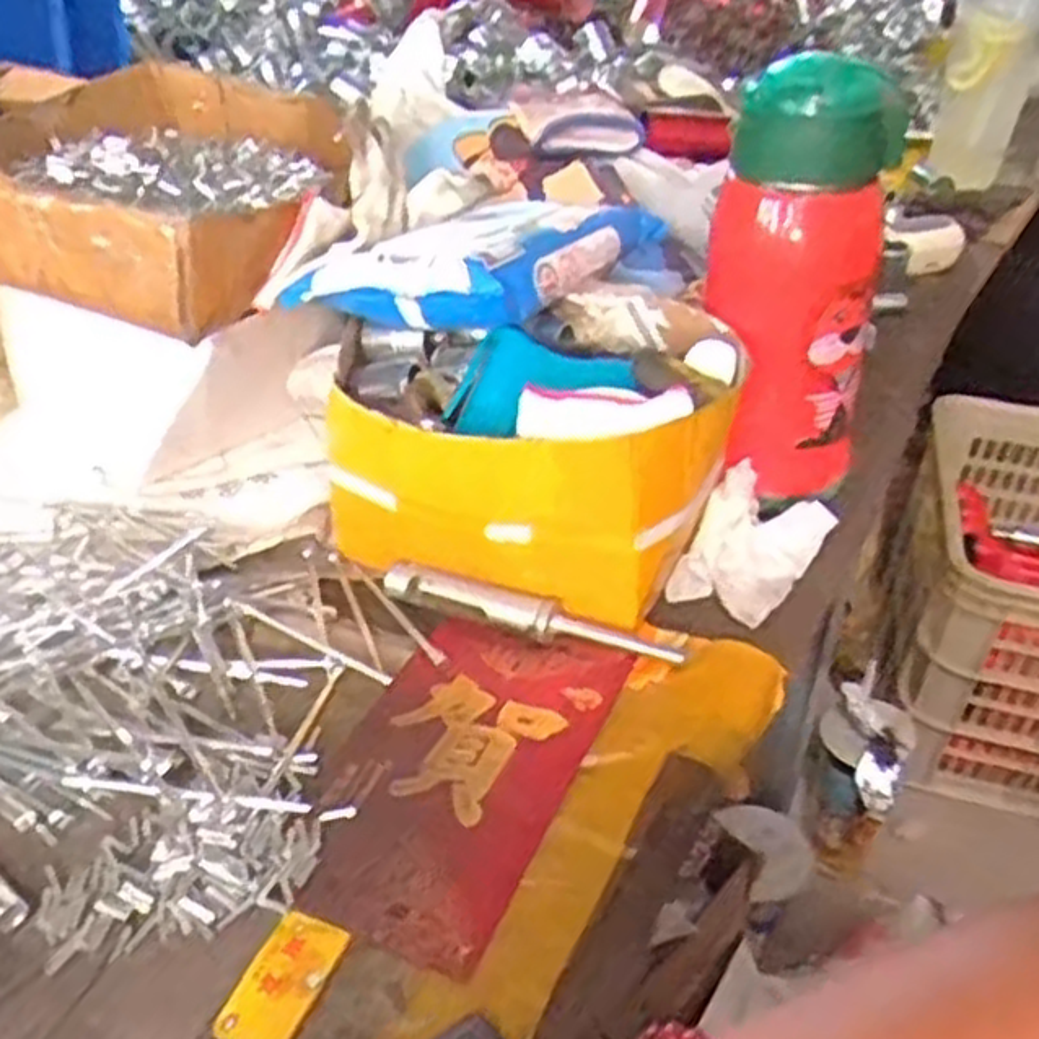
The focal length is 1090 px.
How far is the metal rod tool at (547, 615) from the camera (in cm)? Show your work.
Opposite edges: (384, 575), (685, 662)
Actual size across the view ≈ 13.5 cm
Apparent size = √((685 − 384)² + (662 − 575)²) = 313 px
Distance from the camera = focal length × actual size ÷ apparent size = 1090 × 13.5 ÷ 313 = 47.0 cm
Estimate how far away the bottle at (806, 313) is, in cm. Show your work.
Opposite edges: (841, 52), (761, 517)
Actual size across the view ≈ 22.3 cm
Apparent size = √((841 − 761)² + (517 − 52)²) = 472 px
Distance from the camera = focal length × actual size ÷ apparent size = 1090 × 22.3 ÷ 472 = 51.5 cm
